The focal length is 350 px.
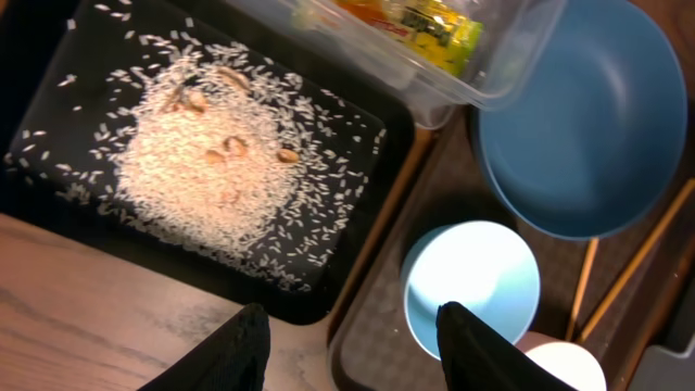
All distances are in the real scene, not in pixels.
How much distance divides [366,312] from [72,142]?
0.270 meters

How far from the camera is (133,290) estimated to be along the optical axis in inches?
10.97

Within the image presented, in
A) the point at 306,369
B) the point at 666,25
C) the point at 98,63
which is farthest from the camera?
the point at 666,25

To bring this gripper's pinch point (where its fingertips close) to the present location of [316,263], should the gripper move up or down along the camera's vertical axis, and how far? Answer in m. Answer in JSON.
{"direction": "down", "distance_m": 0.024}

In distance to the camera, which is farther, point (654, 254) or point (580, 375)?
point (654, 254)

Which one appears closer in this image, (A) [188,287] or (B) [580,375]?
(A) [188,287]

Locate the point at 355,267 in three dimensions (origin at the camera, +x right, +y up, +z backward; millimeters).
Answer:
(5, -63, -312)

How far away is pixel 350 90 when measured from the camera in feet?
0.945

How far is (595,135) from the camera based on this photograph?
342mm

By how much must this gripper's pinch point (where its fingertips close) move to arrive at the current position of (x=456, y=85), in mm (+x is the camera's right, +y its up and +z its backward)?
(65, 101, -116)

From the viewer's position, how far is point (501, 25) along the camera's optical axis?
260 millimetres

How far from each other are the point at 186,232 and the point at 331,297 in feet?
0.420

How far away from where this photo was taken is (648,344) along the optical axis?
15.18 inches

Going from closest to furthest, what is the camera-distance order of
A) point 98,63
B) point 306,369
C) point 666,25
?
1. point 98,63
2. point 306,369
3. point 666,25

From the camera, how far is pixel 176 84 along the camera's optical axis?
26.9 centimetres

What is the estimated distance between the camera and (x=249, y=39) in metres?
0.272

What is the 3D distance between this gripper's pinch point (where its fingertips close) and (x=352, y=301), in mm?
228

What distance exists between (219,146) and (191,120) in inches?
1.12

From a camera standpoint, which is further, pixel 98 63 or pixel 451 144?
pixel 451 144

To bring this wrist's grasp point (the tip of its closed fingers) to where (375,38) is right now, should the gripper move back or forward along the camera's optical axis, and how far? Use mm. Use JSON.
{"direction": "forward", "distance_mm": 103}

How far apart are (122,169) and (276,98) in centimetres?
13.0

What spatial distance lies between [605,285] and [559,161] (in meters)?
0.146

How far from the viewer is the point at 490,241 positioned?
0.312 metres

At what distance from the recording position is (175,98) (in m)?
0.269

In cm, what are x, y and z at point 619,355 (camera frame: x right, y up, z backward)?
(29.2, -17.3, -37.8)

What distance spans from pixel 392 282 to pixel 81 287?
0.252 m

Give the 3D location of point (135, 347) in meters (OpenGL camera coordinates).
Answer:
(-0.174, -0.122, -0.283)
